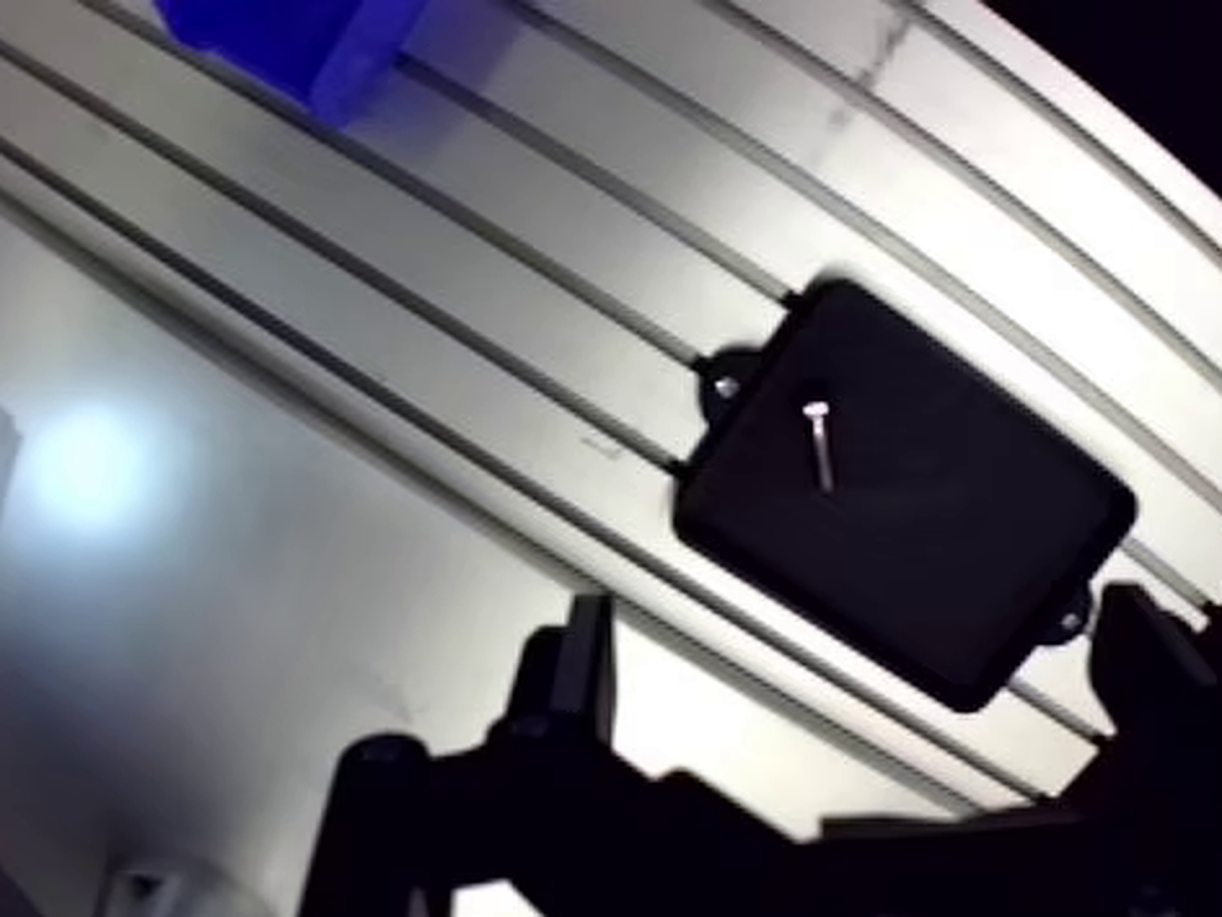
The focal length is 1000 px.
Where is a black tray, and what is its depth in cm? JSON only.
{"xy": [964, 558], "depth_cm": 49.4}
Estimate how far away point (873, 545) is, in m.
0.493
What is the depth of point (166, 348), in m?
0.470
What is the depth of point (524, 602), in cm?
50.6
